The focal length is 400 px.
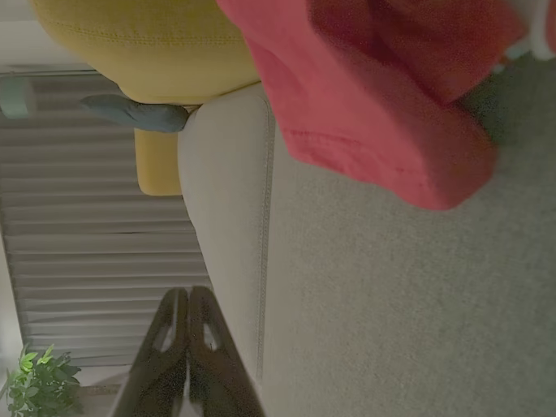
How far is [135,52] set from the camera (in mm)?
531

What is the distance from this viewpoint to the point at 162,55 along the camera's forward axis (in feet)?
1.786

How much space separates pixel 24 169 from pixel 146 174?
4.962ft

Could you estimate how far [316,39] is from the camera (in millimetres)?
123

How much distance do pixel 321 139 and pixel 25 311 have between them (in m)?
4.476

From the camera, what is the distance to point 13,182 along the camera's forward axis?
341.3cm

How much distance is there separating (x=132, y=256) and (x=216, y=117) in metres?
3.183

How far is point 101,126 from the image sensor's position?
3.531 meters

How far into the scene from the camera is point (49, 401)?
2.947m

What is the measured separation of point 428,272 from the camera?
7.30 inches

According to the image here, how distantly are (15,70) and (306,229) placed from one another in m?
3.759

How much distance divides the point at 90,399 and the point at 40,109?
8.967 ft

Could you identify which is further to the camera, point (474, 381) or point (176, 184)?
point (176, 184)

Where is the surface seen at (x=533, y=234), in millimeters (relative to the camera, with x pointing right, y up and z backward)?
(79, -9, -145)

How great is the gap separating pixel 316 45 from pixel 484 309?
0.361 ft

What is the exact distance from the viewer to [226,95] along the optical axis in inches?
38.84

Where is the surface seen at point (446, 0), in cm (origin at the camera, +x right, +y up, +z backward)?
(4.8, 6.1, -13.9)

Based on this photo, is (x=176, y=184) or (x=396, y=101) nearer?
(x=396, y=101)

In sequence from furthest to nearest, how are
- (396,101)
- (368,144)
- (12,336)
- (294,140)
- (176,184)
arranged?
(12,336)
(176,184)
(294,140)
(368,144)
(396,101)

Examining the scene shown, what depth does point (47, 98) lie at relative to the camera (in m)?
3.364

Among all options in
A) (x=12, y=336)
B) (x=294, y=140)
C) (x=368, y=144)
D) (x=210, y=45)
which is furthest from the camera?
(x=12, y=336)

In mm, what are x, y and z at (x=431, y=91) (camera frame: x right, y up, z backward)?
(44, 34, -138)

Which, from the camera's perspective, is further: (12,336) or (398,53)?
(12,336)
